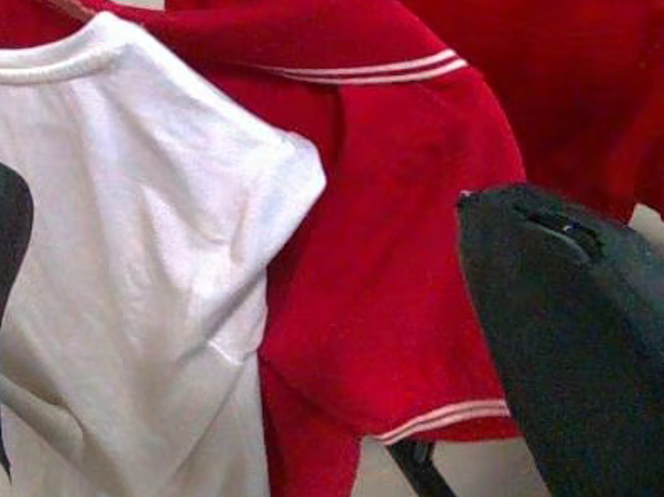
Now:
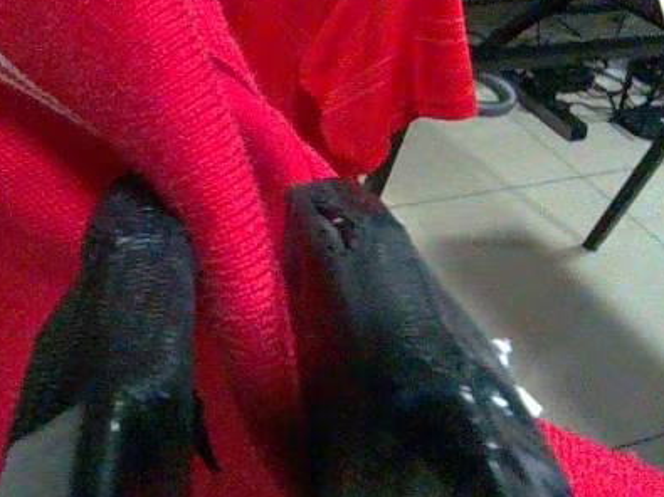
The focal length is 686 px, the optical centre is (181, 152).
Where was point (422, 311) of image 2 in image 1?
on the gripper
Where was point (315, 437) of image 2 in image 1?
on the gripper
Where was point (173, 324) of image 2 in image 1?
on the gripper
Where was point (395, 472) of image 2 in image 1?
on the gripper
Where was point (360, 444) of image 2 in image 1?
on the gripper
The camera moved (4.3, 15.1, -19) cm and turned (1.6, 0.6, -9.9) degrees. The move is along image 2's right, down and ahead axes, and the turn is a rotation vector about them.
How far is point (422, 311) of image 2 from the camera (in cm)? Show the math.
Same point in image 1: it moves with the camera, so can't triangulate
Estimated depth ≈ 6.3 cm
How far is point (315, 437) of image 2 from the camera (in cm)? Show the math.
Same point in image 1: it moves with the camera, so can't triangulate
Estimated depth ≈ 7.2 cm
